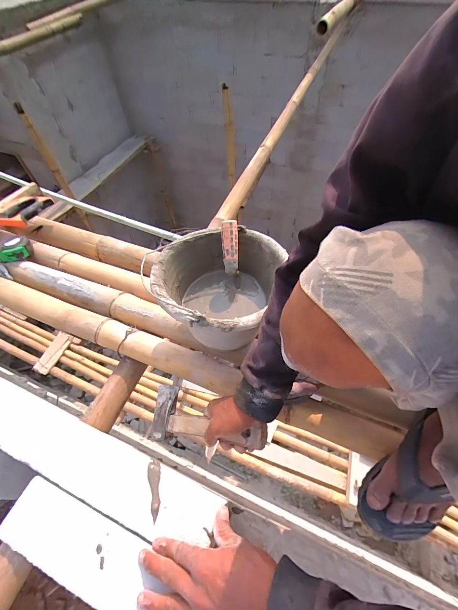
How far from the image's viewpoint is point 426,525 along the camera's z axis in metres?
0.421

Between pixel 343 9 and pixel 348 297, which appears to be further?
pixel 343 9

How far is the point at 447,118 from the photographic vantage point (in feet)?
0.460

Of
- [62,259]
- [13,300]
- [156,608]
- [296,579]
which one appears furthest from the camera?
[62,259]

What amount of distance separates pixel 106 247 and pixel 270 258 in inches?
19.29

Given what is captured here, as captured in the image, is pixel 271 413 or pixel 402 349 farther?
pixel 271 413

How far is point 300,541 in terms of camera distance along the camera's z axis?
0.497 m

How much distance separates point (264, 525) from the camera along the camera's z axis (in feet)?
1.655

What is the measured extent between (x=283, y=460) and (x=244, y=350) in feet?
5.086

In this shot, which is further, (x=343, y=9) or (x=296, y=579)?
(x=343, y=9)

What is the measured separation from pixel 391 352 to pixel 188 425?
1.405 feet

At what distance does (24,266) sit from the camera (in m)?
0.747

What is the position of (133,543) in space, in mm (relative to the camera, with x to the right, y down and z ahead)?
(-120, 300, 351)

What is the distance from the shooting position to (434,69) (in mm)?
139

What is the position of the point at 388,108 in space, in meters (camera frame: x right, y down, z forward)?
(0.094, -0.116, 0.165)

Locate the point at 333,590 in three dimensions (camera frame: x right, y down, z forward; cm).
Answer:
(9.8, 26.7, 26.1)

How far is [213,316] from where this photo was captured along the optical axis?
0.564m

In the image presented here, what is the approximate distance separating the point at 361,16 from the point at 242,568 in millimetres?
2876

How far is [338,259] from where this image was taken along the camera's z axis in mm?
156

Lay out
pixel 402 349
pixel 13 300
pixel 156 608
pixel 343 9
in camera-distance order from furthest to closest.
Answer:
pixel 343 9
pixel 13 300
pixel 156 608
pixel 402 349

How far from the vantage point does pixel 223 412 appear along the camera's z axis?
16.52 inches

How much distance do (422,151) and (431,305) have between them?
9.0 cm

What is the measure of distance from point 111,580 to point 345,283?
1.429 ft
